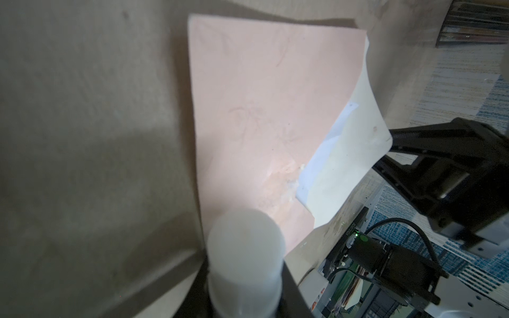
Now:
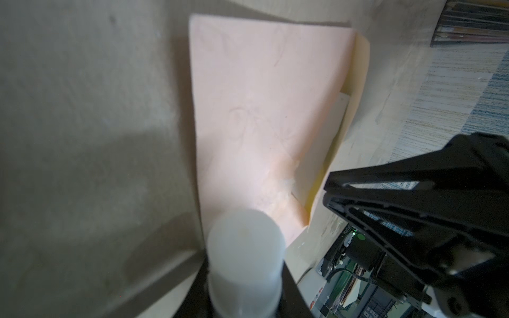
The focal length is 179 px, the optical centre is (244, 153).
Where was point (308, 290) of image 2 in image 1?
[309, 291]
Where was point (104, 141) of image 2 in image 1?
[115, 134]
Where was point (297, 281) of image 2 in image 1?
[298, 281]
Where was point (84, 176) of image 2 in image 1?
[95, 168]
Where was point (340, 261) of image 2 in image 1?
[343, 263]
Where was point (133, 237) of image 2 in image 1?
[140, 230]
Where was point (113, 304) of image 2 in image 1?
[119, 296]
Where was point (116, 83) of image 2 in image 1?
[127, 77]
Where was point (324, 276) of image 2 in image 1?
[326, 276]
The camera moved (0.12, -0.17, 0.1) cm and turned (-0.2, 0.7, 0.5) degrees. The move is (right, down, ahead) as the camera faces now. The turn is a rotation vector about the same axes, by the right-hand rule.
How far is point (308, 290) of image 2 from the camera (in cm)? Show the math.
In image 1: (309, 291)
Lens distortion: small, but non-square pixels can throw off triangulation
Depth by eye: about 26.0 cm
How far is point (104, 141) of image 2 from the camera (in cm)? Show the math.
In image 1: (115, 134)
Lens distortion: small
With the camera's turn undone = (115, 134) rotated by (0.2, -0.7, -0.5) degrees = (111, 134)
Shift in x = 111 - 104 = 7 px, too small to triangulate
Depth by eye: about 4.5 cm
